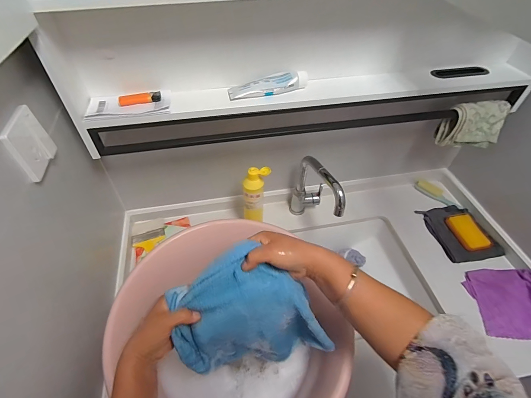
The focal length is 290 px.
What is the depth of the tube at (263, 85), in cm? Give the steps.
Edges: (228, 95), (307, 77)
True size ≈ 16.6 cm
Size in pixels = √((307 − 228)² + (95 − 77)²) = 81 px
Distance from the camera = focal length × true size ÷ size in pixels = 290 × 16.6 ÷ 81 = 59.4 cm
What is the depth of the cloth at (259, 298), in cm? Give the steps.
Edges: (170, 337), (312, 310)
True size ≈ 22.1 cm
Size in pixels = √((312 − 170)² + (337 − 310)²) = 145 px
Distance from the camera = focal length × true size ÷ size in pixels = 290 × 22.1 ÷ 145 = 44.2 cm
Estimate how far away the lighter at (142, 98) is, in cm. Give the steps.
Edges: (118, 102), (161, 95)
True size ≈ 8.7 cm
Size in pixels = √((161 − 118)² + (102 − 95)²) = 44 px
Distance from the camera = focal length × true size ÷ size in pixels = 290 × 8.7 ÷ 44 = 57.3 cm
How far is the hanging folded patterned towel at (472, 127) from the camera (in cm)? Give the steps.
Edges: (439, 123), (504, 123)
True size ≈ 16.0 cm
Size in pixels = 504 − 439 = 65 px
Distance from the camera = focal length × true size ÷ size in pixels = 290 × 16.0 ÷ 65 = 71.4 cm
